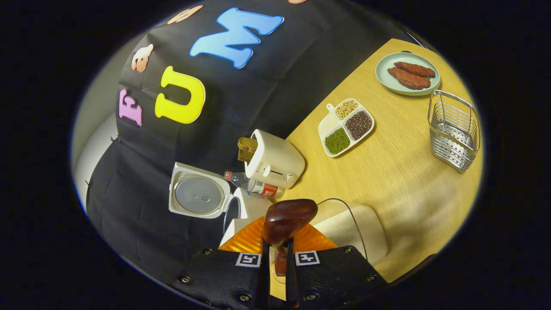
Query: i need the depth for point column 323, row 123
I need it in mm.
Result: About 416 millimetres.
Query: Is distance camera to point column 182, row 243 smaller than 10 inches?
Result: Nope
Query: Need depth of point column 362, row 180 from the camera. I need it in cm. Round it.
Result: Somewhere near 25 centimetres.
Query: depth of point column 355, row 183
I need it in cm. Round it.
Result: It's roughly 26 centimetres from the lens.
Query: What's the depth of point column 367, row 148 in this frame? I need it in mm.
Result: Around 260 millimetres.
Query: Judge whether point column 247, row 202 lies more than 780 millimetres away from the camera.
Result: Nope
